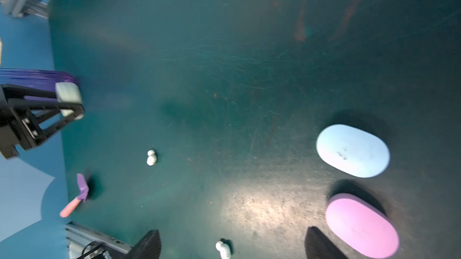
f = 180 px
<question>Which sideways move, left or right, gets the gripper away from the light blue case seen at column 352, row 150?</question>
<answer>left</answer>
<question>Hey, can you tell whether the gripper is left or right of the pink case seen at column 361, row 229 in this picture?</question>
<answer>left</answer>
